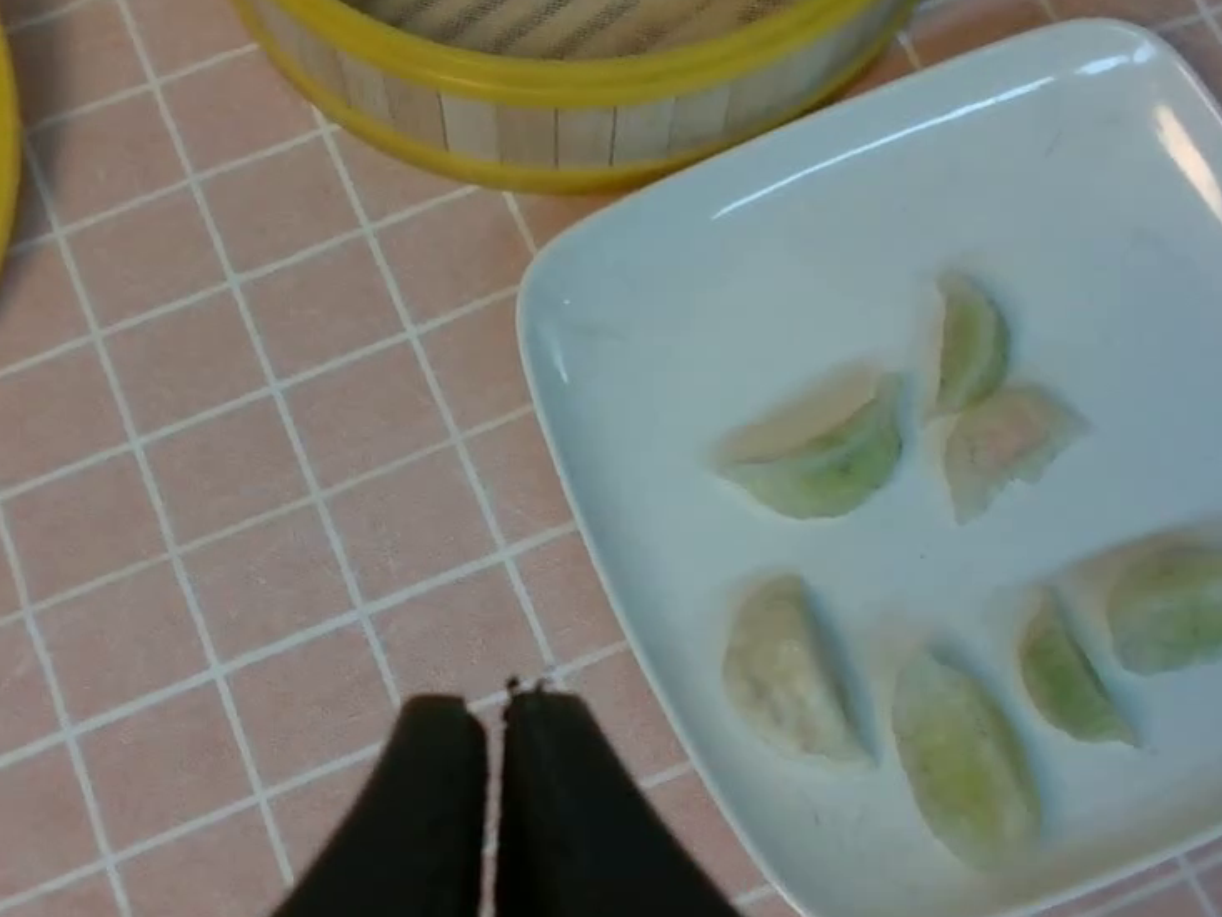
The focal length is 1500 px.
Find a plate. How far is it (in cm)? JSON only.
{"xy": [1042, 167], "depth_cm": 48.6}
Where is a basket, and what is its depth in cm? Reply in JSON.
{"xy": [509, 122], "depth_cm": 45.4}
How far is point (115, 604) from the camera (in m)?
0.466
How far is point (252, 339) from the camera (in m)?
0.488
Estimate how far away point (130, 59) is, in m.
0.519
